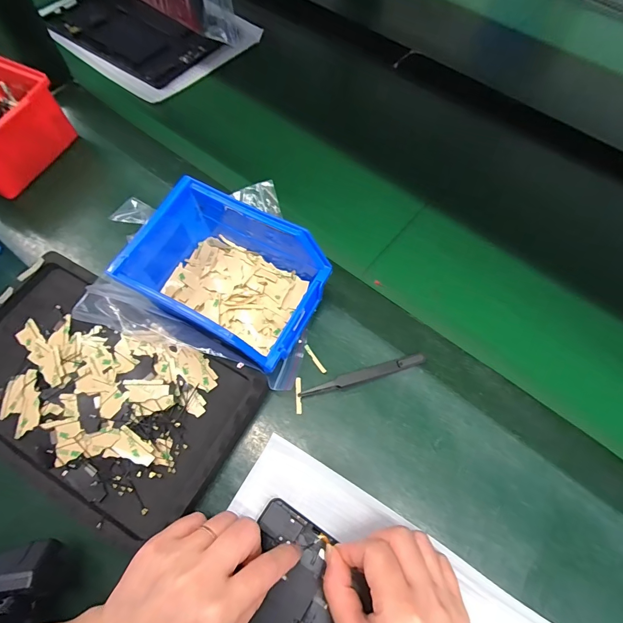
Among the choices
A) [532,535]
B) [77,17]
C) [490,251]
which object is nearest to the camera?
[532,535]

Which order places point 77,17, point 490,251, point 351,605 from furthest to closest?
point 77,17
point 490,251
point 351,605

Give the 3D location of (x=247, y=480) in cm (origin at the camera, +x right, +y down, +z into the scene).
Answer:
(-5.0, 13.4, 27.4)

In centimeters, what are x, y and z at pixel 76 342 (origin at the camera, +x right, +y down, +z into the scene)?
(-20.6, 2.9, 31.6)

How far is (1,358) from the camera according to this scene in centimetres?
31.8

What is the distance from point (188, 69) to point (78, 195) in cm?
25.2

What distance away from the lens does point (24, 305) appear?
35.0 cm

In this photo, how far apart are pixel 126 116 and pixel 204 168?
0.144 meters

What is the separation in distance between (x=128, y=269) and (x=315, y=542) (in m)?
0.254

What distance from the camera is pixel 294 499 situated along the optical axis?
0.267 m

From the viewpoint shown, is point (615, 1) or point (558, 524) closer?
point (558, 524)

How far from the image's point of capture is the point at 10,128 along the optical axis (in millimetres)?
393

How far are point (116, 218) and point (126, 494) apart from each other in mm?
219

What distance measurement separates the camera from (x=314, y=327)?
334 millimetres

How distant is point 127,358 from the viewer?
30.1cm

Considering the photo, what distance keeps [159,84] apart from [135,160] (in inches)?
6.09

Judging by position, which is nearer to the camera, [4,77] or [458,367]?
[458,367]

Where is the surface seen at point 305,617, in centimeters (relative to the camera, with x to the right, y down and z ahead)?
(-0.4, 21.2, 23.4)

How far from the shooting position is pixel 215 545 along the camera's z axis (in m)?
0.209

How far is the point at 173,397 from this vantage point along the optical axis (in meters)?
0.286

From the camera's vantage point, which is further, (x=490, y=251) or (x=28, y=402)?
(x=490, y=251)

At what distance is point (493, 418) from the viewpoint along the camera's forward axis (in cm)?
30.0

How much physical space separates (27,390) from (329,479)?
0.859 feet
